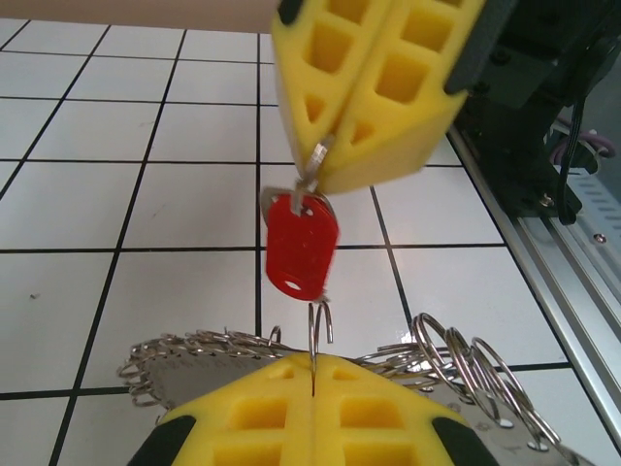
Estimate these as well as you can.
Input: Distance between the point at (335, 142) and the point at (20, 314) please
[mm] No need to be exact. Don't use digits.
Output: Two hundred forty-five millimetres
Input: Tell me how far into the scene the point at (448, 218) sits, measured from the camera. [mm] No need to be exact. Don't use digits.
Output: Three hundred twenty-four millimetres
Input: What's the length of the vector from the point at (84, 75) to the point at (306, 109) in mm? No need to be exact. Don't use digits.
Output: Four hundred forty-four millimetres
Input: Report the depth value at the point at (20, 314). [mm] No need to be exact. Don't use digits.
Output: Two hundred thirty-six millimetres
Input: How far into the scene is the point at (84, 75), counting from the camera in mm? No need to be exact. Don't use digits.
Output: Four hundred twenty-seven millimetres
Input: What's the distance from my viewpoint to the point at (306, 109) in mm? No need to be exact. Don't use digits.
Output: Ninety-two millimetres
